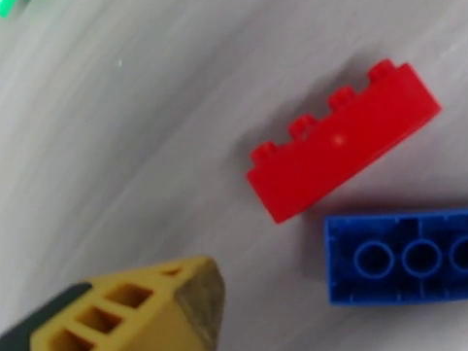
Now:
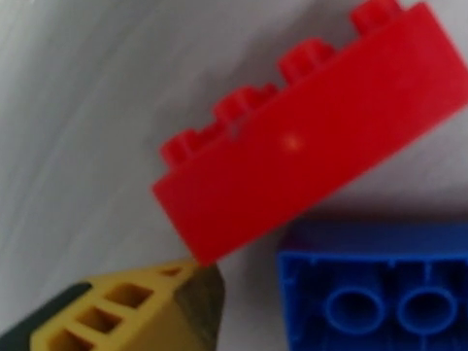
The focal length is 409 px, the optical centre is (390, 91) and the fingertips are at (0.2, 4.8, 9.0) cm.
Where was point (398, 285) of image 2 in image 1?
[401, 242]
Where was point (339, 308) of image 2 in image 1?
[363, 260]
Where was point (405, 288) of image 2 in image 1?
[406, 241]
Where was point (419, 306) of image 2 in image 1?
[417, 259]
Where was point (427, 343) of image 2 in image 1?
[424, 287]
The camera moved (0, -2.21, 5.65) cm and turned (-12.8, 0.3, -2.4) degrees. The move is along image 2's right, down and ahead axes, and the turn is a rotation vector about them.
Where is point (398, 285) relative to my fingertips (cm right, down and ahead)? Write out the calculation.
Match in image 1: (401, 242)
Lens distortion: small
Without the rotation = (401, 242) rotated by (12.8, -0.3, 2.4) degrees = (394, 145)
Parallax in y = 145 - 285 = -140 px
Pixels from centre = 145 - 91 = 54 px
Depth = (focal length * move down - pixels from centre * move ahead) / parallax = (409 * (-2.21) - 54 * 5.65) / (-140) = (-903.89 - 305.1) / (-140) = -1208.99 / (-140) = 8.6 cm
Right of the camera ≈ 0.2 cm
Down from the camera ≈ 4.5 cm
Offset = (right, down, depth) - fingertips = (0.2, 4.5, 8.6) - (0.2, 4.8, 9.0) = (0.0, -0.3, -0.4) cm
Between the fingers? yes
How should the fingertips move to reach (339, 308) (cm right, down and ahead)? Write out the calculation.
Match in image 1: (363, 260)
Lens distortion: small
Without the rotation = (363, 260) rotated by (12.8, -0.3, 2.4) degrees = (358, 159)
Parallax in y = 159 - 308 = -149 px
Pixels from centre = 159 - 91 = 68 px
Depth = (focal length * move down - pixels from centre * move ahead) / parallax = (409 * (-2.21) - 68 * 5.65) / (-149) = (-903.89 - 384.2) / (-149) = -1288.09 / (-149) = 8.6 cm
Right of the camera ≈ -1.2 cm
Down from the camera ≈ 5.2 cm
Offset = (right, down, depth) - fingertips = (-1.2, 5.2, 8.6) - (0.2, 4.8, 9.0) = (-1.4, 0.4, -0.4) cm
Between the fingers? yes
